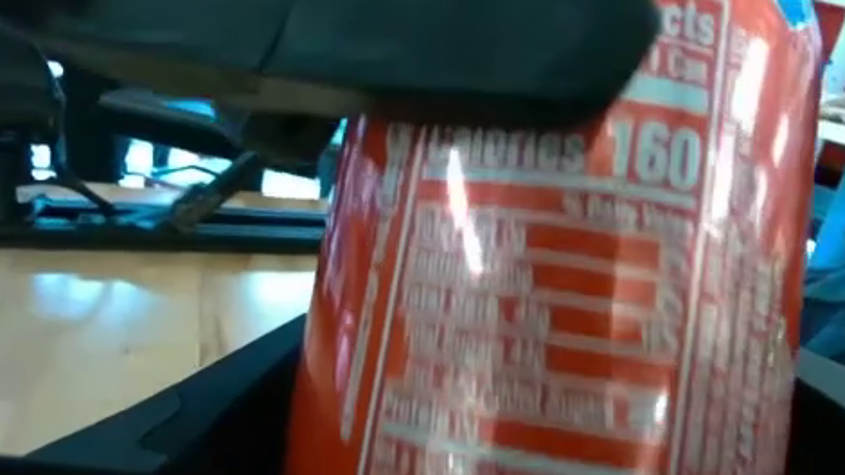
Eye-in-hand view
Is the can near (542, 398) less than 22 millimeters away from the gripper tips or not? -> No.
